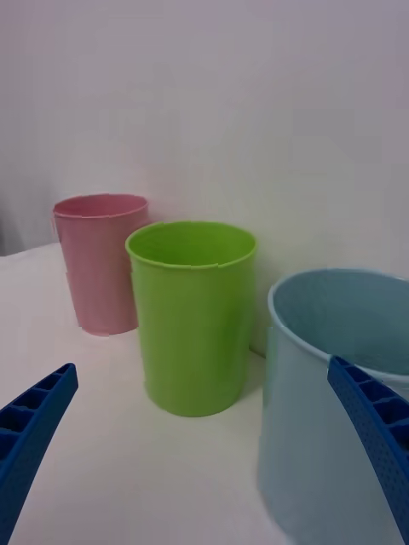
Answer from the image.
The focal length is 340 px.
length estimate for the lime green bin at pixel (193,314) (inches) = 10.4
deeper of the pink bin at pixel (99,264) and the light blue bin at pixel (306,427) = pink bin
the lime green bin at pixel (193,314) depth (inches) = 14.5
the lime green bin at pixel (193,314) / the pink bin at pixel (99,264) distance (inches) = 9.7
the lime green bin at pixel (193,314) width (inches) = 5.6
